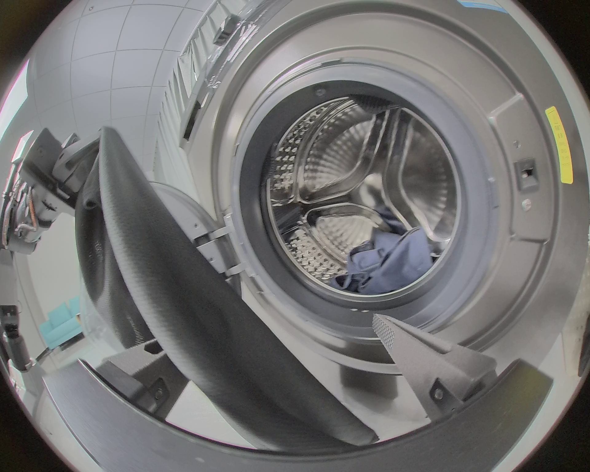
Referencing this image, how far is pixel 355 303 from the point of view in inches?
9.83

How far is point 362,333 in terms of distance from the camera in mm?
184

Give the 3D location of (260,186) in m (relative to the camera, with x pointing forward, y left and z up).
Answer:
(0.276, 0.063, 0.089)

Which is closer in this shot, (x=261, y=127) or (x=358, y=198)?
(x=261, y=127)

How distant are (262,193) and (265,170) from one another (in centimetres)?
4.8

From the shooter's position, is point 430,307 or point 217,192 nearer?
point 430,307

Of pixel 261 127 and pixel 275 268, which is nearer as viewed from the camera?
pixel 261 127

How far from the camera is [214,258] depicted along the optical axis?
271 millimetres

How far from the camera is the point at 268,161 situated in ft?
0.811

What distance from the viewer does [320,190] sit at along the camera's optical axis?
482 mm

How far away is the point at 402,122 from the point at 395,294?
0.372 metres

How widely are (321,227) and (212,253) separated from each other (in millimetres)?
361

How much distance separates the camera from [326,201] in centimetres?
47.6

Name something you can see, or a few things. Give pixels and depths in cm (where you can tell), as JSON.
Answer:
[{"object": "garment", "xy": [183, 296]}, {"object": "drum", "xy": [362, 191], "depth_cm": 39.2}]

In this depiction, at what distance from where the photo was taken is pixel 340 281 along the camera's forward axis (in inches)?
12.32

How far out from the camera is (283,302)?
0.859 ft

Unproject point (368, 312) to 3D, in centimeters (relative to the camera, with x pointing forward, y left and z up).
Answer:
(22.1, -11.4, -11.9)

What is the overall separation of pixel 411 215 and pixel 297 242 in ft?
1.122
